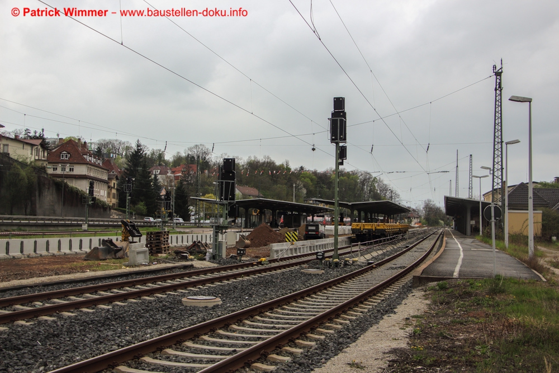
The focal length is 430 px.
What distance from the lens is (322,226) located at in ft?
138

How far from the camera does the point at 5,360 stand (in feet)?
19.3

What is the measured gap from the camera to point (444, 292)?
12.2 m

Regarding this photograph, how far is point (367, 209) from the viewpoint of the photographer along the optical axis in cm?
4778

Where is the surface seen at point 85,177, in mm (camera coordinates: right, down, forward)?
(-35846, -1650, 78688)

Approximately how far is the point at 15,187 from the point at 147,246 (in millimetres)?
39574

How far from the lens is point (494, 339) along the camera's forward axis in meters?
6.93

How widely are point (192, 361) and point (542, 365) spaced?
469 centimetres

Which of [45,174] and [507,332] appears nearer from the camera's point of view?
[507,332]

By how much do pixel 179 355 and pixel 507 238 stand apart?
29.9 m

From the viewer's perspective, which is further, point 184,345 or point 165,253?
point 165,253

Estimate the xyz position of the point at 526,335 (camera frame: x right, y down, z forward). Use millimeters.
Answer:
(3916, 2359, 6766)

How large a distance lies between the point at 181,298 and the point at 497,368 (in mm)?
7607

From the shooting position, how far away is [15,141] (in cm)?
6856

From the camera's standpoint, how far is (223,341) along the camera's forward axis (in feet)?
23.5

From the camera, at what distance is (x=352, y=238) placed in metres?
40.1

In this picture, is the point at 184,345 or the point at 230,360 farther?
the point at 184,345

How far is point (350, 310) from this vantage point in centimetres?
1025

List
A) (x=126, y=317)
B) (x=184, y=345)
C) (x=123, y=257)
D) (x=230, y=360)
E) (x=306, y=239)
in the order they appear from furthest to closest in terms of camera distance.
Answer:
(x=306, y=239) → (x=123, y=257) → (x=126, y=317) → (x=184, y=345) → (x=230, y=360)

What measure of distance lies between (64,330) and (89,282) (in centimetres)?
605

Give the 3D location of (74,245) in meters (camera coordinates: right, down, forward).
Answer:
(-11.76, 3.37, 24.47)

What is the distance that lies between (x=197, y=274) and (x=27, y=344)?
28.7 ft

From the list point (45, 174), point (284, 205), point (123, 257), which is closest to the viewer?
point (123, 257)
